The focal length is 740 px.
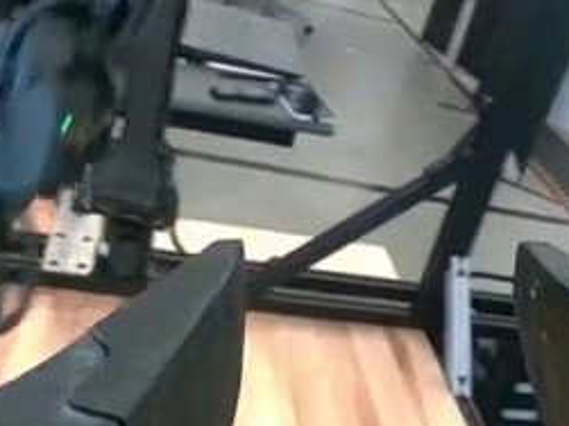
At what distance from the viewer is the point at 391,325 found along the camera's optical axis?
0.890 metres

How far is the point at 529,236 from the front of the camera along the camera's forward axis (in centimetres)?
322.9

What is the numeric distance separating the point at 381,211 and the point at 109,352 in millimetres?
750

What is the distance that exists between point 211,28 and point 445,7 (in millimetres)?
4140

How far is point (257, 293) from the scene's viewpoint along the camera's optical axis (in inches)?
33.26

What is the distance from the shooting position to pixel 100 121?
1.322 feet

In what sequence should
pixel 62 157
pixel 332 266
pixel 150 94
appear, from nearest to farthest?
1. pixel 62 157
2. pixel 150 94
3. pixel 332 266

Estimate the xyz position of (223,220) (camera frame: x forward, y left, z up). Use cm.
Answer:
(270.9, 22.0, -2.4)

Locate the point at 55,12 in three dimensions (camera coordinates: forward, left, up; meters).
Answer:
(0.382, 0.120, 0.106)

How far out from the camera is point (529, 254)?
101 millimetres

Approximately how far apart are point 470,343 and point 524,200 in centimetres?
290.9

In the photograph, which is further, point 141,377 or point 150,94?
point 150,94

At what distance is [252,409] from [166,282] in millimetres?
652

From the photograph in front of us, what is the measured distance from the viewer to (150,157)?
0.739 meters

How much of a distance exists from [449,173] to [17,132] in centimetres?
54.6

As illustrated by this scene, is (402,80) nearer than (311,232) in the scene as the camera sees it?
No

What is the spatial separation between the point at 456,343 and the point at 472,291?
6.4 centimetres

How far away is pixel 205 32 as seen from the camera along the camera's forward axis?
143.0 cm

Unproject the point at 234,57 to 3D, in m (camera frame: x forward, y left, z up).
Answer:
(1.364, 0.093, 0.292)

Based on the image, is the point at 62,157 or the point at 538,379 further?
the point at 62,157

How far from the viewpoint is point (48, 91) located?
0.349 meters

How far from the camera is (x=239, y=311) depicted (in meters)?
0.098

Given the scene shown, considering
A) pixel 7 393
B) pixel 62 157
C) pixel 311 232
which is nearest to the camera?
pixel 7 393
